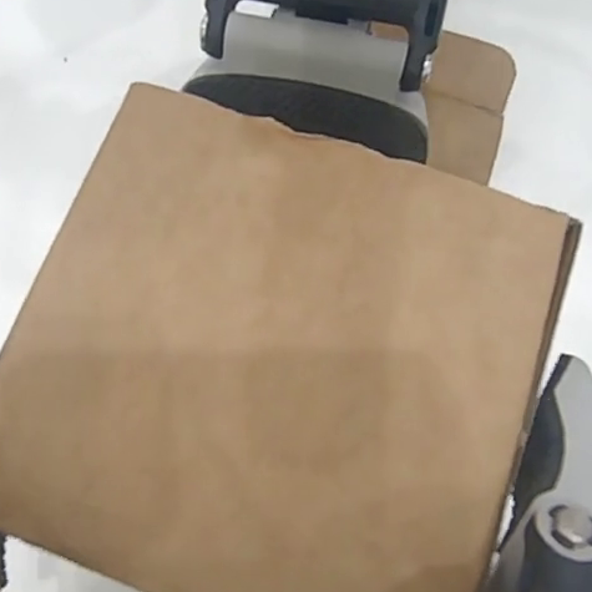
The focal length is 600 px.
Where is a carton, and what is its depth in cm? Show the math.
Pixel: (283, 363)
Opposite edges: (67, 216), (534, 406)
Size in pixels = sqrt((534 - 67)^2 + (406 - 216)^2) = 504 px
Physical size ≈ 8.2 cm
Distance from the camera = focal length * physical size / size in pixels = 600 * 8.2 / 504 = 9.8 cm
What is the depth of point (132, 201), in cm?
9.9
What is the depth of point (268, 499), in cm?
8.6
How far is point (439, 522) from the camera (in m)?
0.086
